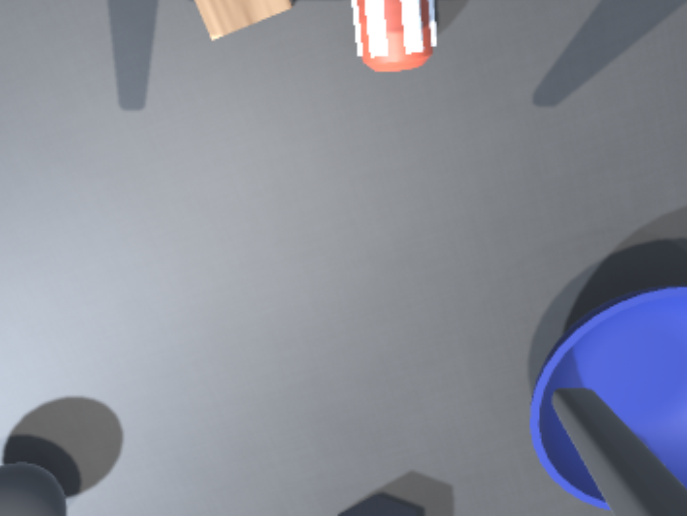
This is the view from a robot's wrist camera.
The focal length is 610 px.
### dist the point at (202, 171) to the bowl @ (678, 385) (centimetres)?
Roughly 19.1 cm in a straight line.

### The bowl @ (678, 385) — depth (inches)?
Looks like 9.5 in.

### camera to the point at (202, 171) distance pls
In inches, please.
Roughly 7.9 in.

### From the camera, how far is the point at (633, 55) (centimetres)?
Roughly 19.2 cm from the viewpoint.

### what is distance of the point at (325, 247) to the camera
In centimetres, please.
Roughly 21.5 cm.

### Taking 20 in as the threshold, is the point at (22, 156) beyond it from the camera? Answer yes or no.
no

